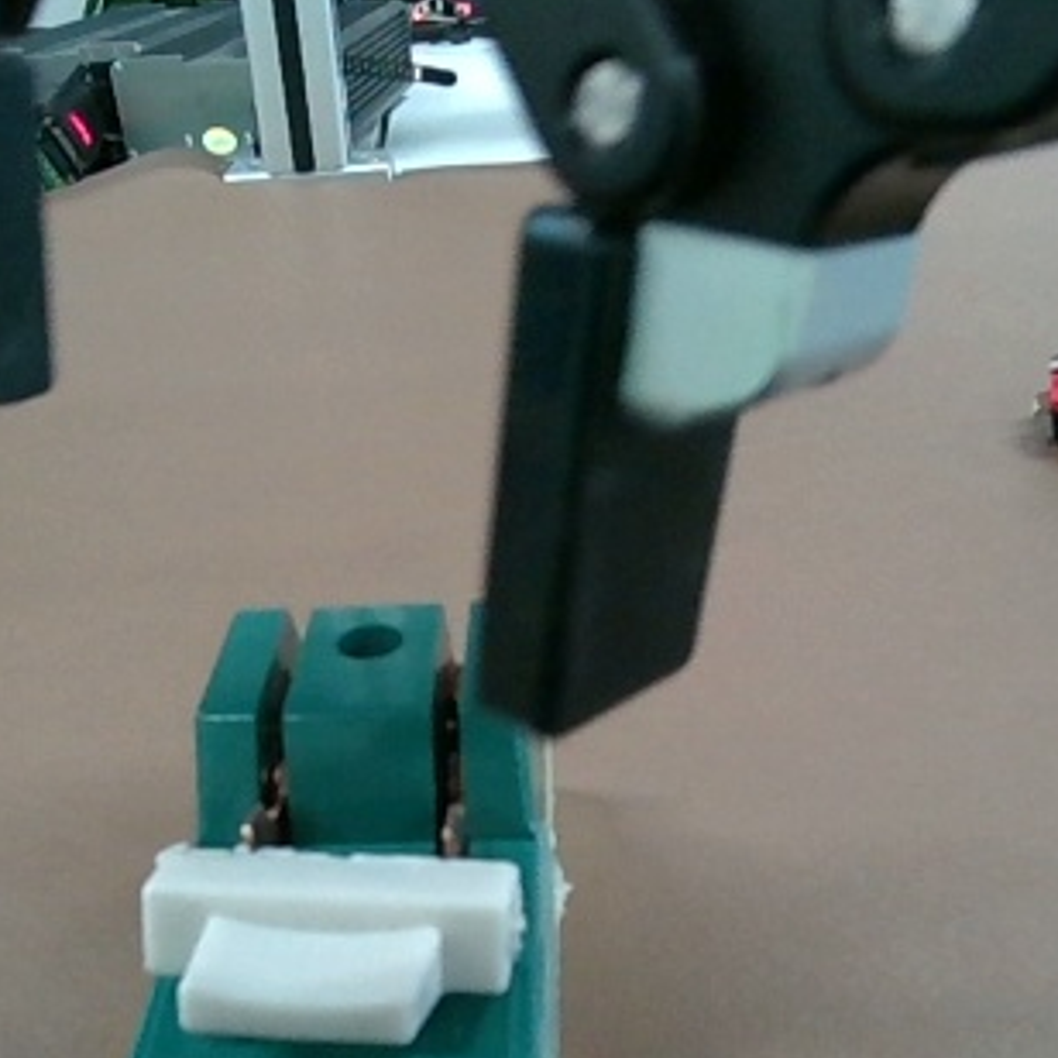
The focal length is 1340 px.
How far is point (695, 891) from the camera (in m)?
0.202
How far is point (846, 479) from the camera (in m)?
0.324
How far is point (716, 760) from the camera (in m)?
0.229
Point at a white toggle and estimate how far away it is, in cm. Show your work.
Position in the image: (324, 942)
Edges: (147, 937), (517, 956)
Size in pixels = sqrt((517 - 147)^2 + (956 - 937)^2) = 370 px
Physical size: about 3.8 cm
Depth = focal length * physical size / size in pixels = 1340 * 3.8 / 370 = 13.8 cm
